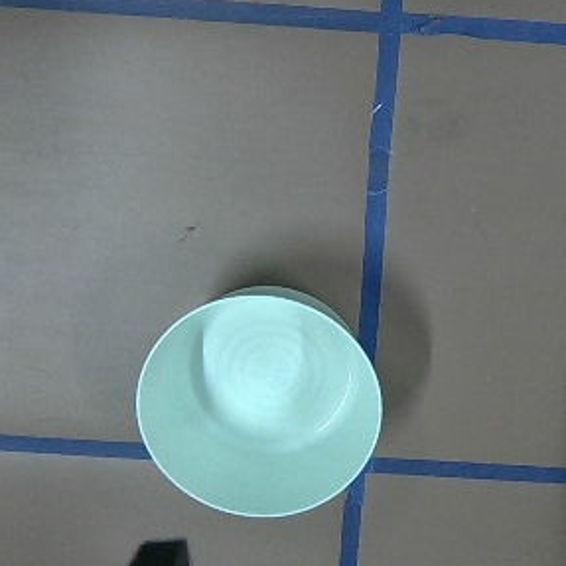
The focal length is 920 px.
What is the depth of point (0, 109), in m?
0.446
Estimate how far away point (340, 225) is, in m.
0.465
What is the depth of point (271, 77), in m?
0.444
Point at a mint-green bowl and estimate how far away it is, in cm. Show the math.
Location: (259, 401)
Opposite edges: (207, 302), (310, 509)
Size in pixels = √((310 - 207)² + (509 - 302)²) = 231 px
Real size ≈ 11.6 cm
Distance from the camera = focal length × real size / size in pixels = 920 × 11.6 / 231 = 46.2 cm
